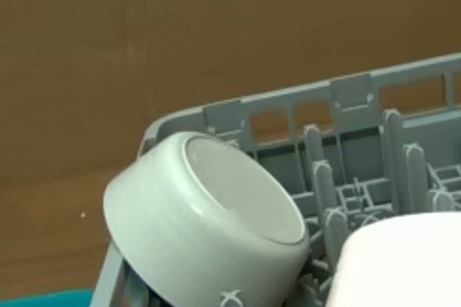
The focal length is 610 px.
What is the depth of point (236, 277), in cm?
29.1
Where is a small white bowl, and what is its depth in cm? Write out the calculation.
Pixel: (204, 219)
Endpoints: (139, 159), (281, 301)
Size in the image = √((281 − 139)² + (301 − 159)²) = 201 px
True size ≈ 10.3 cm
Depth = focal length × true size / size in the image = 610 × 10.3 / 201 = 31.3 cm
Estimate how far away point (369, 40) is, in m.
0.58
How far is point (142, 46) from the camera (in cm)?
59.9
